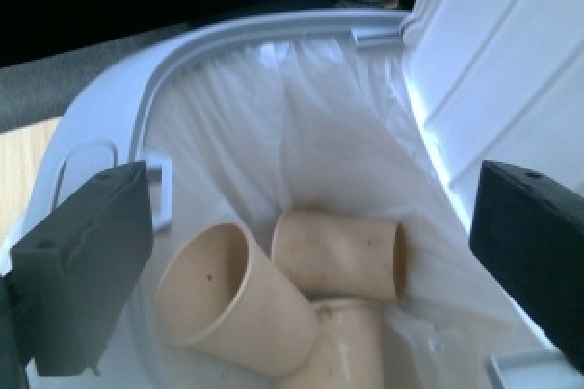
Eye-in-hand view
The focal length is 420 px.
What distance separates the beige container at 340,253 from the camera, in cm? 28.3 cm
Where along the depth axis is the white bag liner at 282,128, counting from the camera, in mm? 249 mm
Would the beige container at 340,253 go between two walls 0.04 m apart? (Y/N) N
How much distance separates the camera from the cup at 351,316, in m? 0.275 m
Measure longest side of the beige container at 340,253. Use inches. 3.6 in
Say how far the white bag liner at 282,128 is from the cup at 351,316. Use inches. 5.2 in
